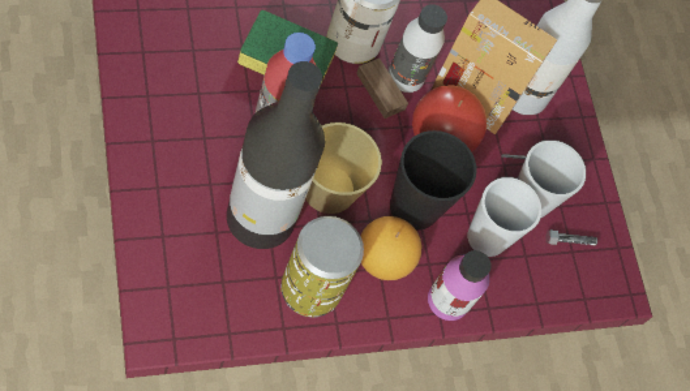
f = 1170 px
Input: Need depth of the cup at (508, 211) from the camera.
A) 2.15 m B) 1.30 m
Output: B
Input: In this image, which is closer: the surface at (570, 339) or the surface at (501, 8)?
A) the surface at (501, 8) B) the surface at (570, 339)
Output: A
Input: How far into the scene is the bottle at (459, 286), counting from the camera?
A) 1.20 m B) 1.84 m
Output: A
